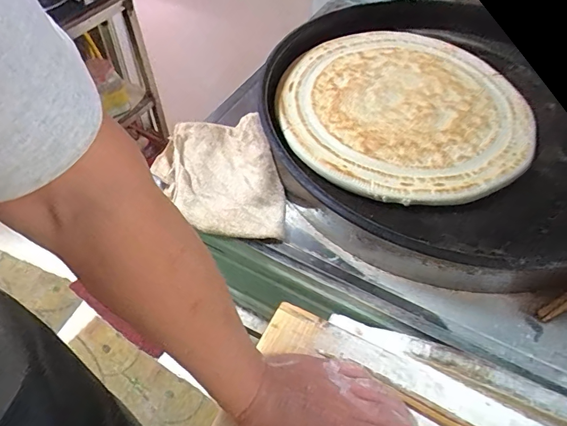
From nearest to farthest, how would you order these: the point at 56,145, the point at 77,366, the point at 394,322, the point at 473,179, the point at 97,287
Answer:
the point at 56,145 < the point at 97,287 < the point at 394,322 < the point at 473,179 < the point at 77,366

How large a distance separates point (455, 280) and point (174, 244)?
1.072ft

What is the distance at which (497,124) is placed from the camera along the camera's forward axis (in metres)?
0.580

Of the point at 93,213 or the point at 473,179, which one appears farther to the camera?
the point at 473,179

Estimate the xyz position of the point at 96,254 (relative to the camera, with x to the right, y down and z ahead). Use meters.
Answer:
(-0.114, 0.025, 0.255)

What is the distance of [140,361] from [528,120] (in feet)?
3.709

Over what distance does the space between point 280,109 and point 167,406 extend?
2.991 feet

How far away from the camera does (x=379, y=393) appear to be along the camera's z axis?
37.4cm

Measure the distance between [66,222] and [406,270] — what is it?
0.368 metres

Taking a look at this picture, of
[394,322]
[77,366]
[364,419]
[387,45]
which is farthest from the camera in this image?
[387,45]

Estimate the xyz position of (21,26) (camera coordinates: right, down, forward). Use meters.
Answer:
(-0.121, -0.086, 0.193)

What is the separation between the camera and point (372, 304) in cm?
47.6

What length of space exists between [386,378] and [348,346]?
4.7cm

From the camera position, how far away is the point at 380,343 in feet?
1.440

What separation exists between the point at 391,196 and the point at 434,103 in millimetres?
185

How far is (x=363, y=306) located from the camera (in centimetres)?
48.7

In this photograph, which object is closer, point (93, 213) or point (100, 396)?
point (93, 213)

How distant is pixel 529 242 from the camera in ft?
1.469

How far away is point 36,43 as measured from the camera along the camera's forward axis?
0.203 m

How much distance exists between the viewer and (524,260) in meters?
0.419

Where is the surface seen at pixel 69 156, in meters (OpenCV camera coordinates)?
(-0.110, -0.029, 0.217)

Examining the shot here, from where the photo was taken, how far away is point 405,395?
403 millimetres
